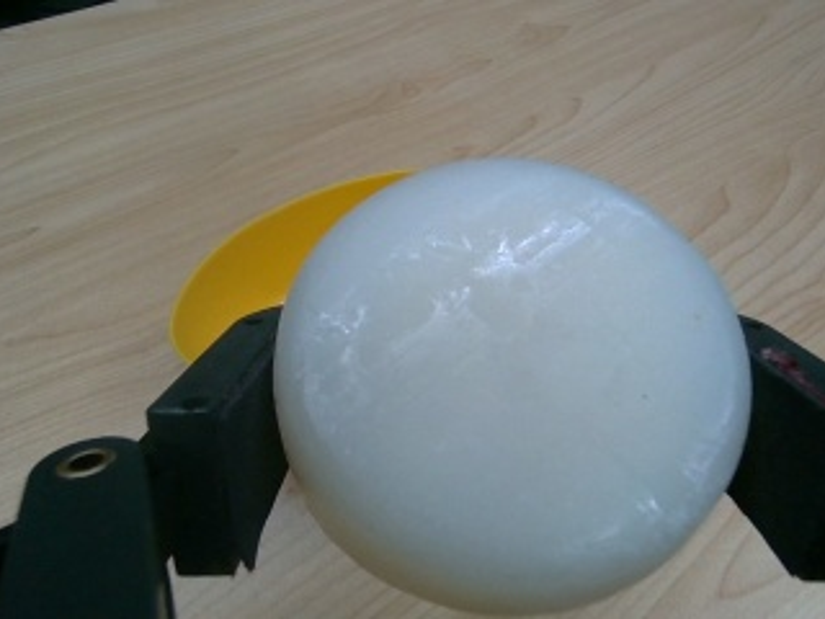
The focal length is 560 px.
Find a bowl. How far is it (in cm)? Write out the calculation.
Pixel: (259, 264)
Edge pixels: (171, 326), (403, 171)
Size in pixels = √((403 − 171)² + (326 − 171)²) = 279 px
True size ≈ 9.7 cm
Distance from the camera = focal length × true size ÷ size in pixels = 560 × 9.7 ÷ 279 = 19.5 cm
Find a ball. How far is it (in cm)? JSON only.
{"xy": [509, 380], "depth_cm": 6.8}
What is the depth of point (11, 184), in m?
0.272
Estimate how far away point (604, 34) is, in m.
0.367
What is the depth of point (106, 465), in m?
0.063
